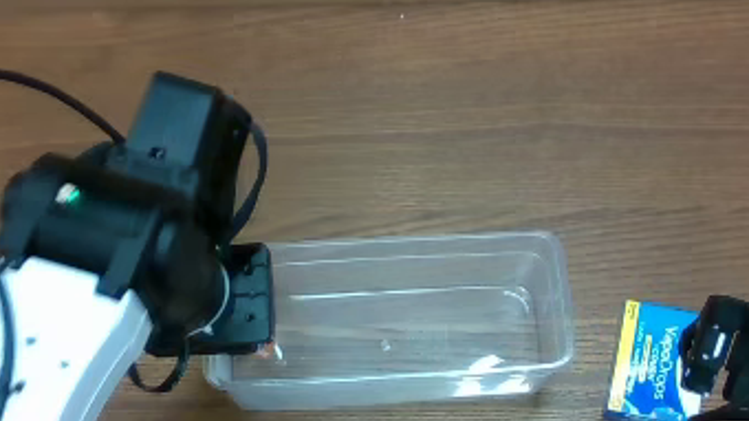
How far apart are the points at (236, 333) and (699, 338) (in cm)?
30.4
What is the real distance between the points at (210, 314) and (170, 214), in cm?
13.8
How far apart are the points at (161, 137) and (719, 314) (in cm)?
37.6
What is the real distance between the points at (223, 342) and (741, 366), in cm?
33.2
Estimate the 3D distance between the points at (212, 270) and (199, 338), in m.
0.065
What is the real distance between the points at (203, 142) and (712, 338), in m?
0.355
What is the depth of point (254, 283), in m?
0.639
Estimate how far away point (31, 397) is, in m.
0.429
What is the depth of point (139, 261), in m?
0.450
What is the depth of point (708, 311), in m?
0.665
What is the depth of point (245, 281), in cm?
63.9
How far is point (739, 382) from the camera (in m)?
0.649
